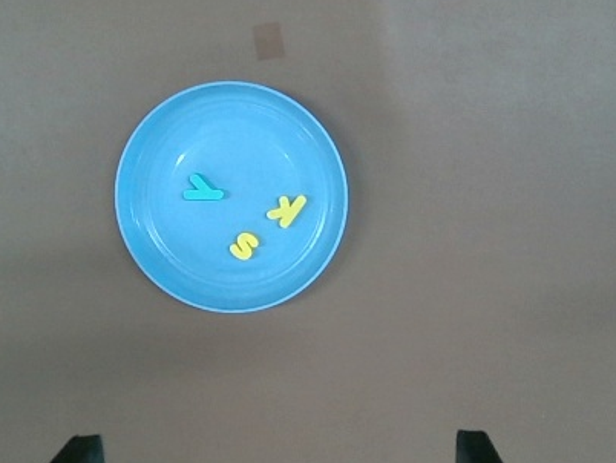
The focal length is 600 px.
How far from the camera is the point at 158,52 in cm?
51.1

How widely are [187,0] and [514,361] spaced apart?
436 mm

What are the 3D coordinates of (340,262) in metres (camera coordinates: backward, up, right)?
(-0.538, -0.028, 0.030)

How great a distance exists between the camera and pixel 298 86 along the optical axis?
51.5 centimetres

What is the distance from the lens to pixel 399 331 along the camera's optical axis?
54.7 cm

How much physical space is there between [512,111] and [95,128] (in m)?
0.366

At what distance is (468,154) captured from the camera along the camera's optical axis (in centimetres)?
52.2

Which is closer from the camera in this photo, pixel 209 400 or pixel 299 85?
pixel 299 85

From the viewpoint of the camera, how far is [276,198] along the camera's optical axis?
1.722ft

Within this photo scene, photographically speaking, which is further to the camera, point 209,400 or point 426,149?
point 209,400

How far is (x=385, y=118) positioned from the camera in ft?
1.700

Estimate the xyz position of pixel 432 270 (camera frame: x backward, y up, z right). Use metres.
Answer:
(-0.538, -0.035, 0.114)

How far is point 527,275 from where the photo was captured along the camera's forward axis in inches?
21.19

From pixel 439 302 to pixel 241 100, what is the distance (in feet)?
0.830

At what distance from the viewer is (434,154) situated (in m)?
0.522

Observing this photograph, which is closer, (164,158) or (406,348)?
(164,158)

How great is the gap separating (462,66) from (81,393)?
45.6 centimetres

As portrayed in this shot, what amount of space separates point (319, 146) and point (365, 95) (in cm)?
6.1

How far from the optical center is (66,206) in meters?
0.533

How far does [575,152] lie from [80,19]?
0.448 m

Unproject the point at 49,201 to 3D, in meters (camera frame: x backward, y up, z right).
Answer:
(-0.532, 0.027, -0.230)
